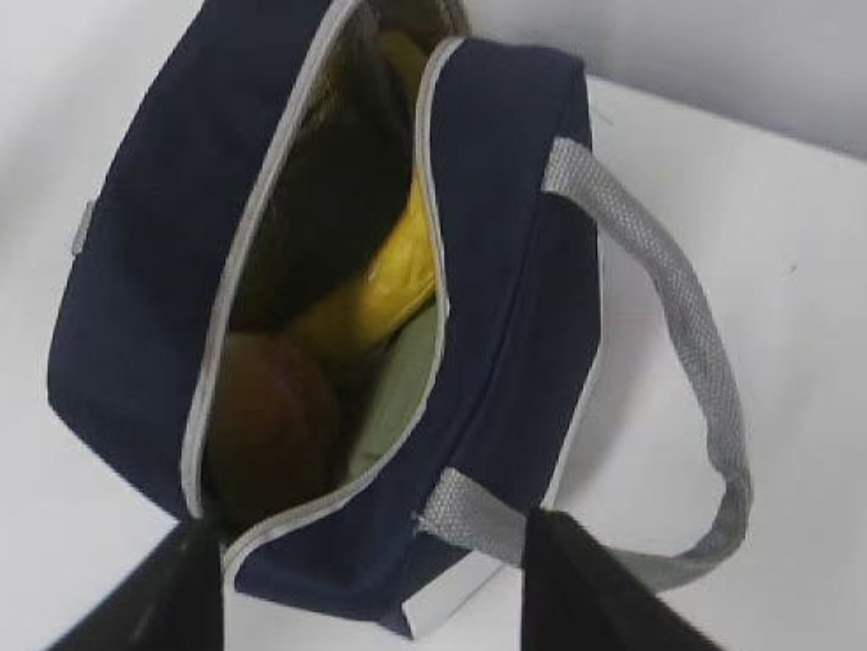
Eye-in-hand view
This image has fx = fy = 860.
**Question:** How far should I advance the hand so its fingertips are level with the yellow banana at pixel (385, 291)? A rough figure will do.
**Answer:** 31 cm along the approach axis.

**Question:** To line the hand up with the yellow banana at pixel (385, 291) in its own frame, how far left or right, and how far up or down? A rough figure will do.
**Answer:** Shift 1 cm to the right and 6 cm down.

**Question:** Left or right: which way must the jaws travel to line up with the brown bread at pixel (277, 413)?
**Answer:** From what I can see, left.

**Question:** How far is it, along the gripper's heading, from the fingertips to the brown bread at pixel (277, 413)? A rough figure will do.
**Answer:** 27 cm more.

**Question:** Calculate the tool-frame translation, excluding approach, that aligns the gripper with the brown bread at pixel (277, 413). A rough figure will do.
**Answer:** Aligning the claw with the brown bread at pixel (277, 413) in gripper coordinates takes 4 cm to the left and 10 cm down.

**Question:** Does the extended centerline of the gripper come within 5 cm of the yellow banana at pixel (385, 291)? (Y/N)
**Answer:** N

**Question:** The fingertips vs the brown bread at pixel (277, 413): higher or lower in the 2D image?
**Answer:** The fingertips are lower in the 2D image.

